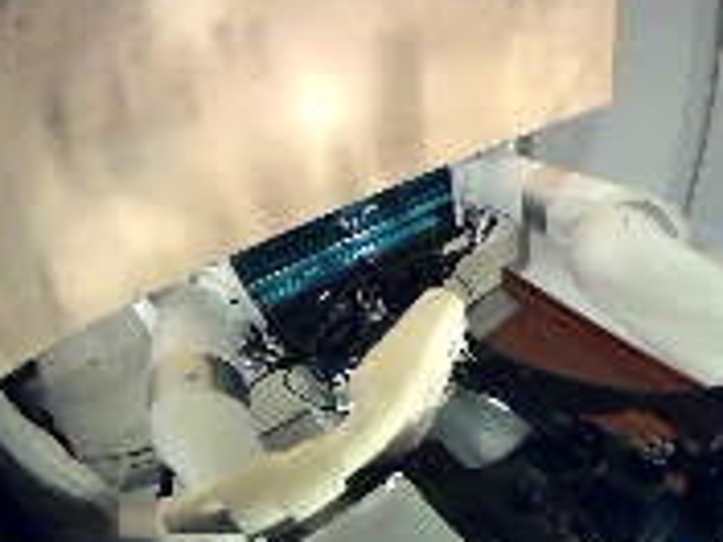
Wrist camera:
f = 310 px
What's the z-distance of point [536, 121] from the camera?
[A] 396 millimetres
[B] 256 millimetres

[A] 396 millimetres

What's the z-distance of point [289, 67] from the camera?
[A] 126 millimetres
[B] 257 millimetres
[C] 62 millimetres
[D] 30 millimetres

[B] 257 millimetres

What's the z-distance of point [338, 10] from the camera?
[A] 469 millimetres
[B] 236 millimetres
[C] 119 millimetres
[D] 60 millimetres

[B] 236 millimetres

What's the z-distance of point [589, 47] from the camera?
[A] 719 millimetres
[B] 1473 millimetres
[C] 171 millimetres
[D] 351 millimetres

[D] 351 millimetres

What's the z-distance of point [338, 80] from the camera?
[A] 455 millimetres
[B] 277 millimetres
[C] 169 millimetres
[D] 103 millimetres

[B] 277 millimetres

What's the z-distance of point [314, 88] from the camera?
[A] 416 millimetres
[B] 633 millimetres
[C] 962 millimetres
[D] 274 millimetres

[D] 274 millimetres

